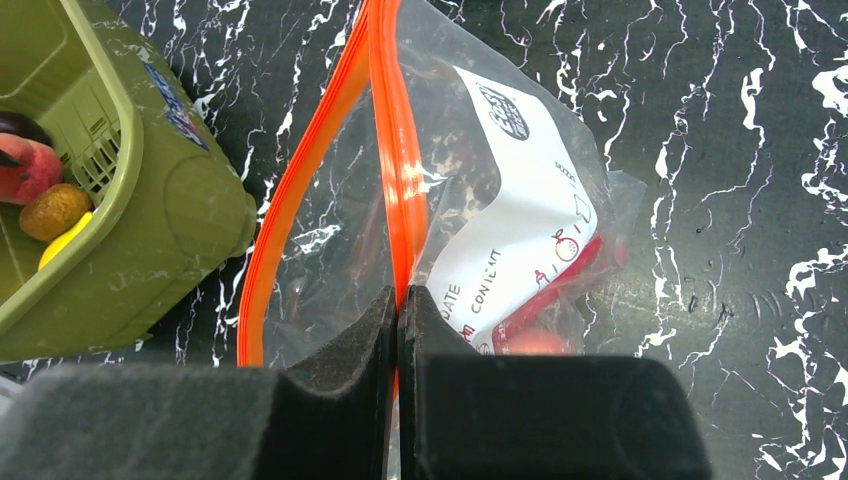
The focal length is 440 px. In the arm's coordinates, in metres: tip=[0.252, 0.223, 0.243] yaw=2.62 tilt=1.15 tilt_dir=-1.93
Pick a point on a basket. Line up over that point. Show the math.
Basket: pixel (163, 199)
Spot straight below the gripper: (500, 328)
Offset right in the image ~ -0.234 m
Offset up in the image ~ 0.095 m
Image right, in the arm's axes = (cos(yaw), sin(yaw)) = (cos(2.62), sin(2.62)) = (-0.867, 0.498)
Image up, in the arm's axes = (-sin(yaw), cos(yaw)) = (-0.498, -0.867)
Move = offset right * image right + offset up * image up = -0.234 * (-0.867, 0.498) + 0.095 * (-0.498, -0.867) = (0.156, -0.199) m
Target = tip + move = (0.252, 0.223) + (0.156, -0.199) = (0.408, 0.024) m
Distance to move = sqrt(0.156**2 + (-0.199)**2) = 0.253 m
Lined up before moving (within 0.02 m)? 0.253 >= 0.02, so no
